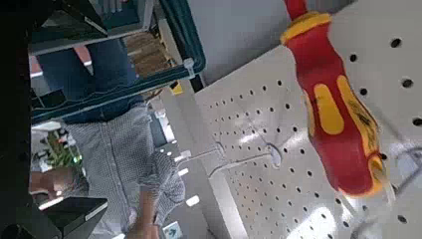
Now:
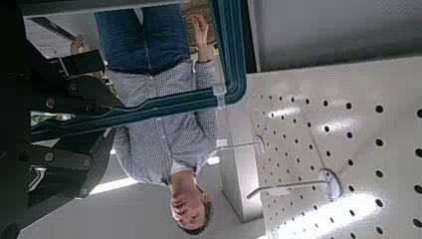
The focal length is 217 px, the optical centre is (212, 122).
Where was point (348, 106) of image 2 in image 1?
[264, 88]
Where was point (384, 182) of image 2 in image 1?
[299, 134]
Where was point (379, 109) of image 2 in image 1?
[279, 82]
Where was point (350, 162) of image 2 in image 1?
[278, 130]
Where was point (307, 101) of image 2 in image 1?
[240, 96]
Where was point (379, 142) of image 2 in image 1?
[287, 106]
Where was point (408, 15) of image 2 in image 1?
[278, 22]
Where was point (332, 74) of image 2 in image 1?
[249, 69]
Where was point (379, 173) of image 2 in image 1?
[295, 129]
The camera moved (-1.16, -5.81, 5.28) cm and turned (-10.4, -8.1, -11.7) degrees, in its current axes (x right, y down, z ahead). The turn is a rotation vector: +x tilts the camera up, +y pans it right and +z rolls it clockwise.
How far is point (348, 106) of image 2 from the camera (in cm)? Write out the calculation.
In image 1: (264, 88)
Lens distortion: small
With the camera's turn undone = (264, 88) rotated by (10.4, 8.1, 11.7) degrees = (311, 59)
Parallax in y = 59 - 106 = -47 px
Pixels from centre = 59 - 122 = -63 px
Depth = (focal length * move down - pixels from centre * move ahead) / parallax = (217 * (-5.81) - (-63) * 5.28) / (-47) = (-1260.77 - (-332.64)) / (-47) = -928.13 / (-47) = 19.7 cm
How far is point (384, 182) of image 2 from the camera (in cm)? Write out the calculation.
In image 1: (299, 134)
Lens distortion: small
With the camera's turn undone = (299, 134) rotated by (10.4, 8.1, 11.7) degrees = (336, 116)
Parallax in y = 116 - 182 = -66 px
Pixels from centre = 116 - 122 = -6 px
Depth = (focal length * move down - pixels from centre * move ahead) / parallax = (217 * (-5.81) - (-6) * 5.28) / (-66) = (-1260.77 - (-31.68)) / (-66) = -1229.09 / (-66) = 18.6 cm
